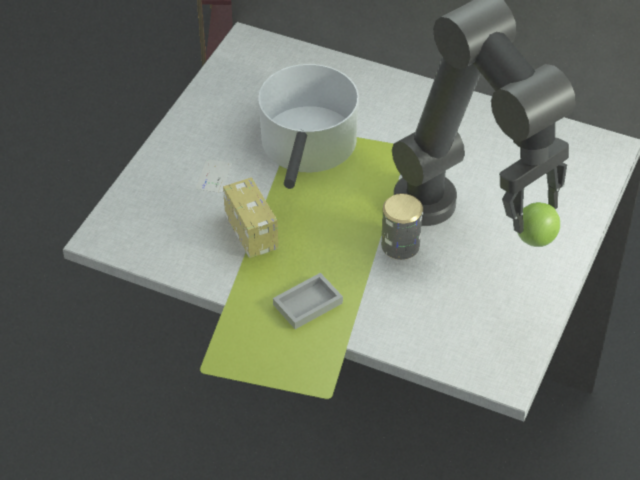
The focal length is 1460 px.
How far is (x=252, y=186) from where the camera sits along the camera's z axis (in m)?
2.79

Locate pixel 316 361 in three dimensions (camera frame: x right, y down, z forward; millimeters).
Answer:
(-6, 217, 2609)

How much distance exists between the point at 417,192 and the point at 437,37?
42.3 centimetres

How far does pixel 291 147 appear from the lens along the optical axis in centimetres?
288.5

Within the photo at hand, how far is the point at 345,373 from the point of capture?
3.67 meters

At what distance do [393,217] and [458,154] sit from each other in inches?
7.11

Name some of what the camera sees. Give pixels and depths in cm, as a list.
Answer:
- tray (307, 300): 270.1 cm
- can (401, 226): 269.9 cm

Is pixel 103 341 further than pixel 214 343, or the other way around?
pixel 103 341

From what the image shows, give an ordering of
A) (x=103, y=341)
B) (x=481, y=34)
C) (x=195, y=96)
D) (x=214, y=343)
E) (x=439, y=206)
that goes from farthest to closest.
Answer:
1. (x=103, y=341)
2. (x=195, y=96)
3. (x=439, y=206)
4. (x=214, y=343)
5. (x=481, y=34)

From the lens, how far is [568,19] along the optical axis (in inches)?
112.49

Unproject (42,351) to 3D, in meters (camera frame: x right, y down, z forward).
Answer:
(-0.705, 0.283, 3.719)

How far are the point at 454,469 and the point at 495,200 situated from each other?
86.6 centimetres

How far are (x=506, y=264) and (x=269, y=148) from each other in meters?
0.54

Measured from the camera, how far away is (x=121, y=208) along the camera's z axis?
2.86 metres

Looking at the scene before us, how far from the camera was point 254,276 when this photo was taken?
274.5 cm

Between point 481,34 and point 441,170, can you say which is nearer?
point 481,34

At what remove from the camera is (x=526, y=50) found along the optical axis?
295.6cm

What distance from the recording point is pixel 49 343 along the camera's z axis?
3737 mm
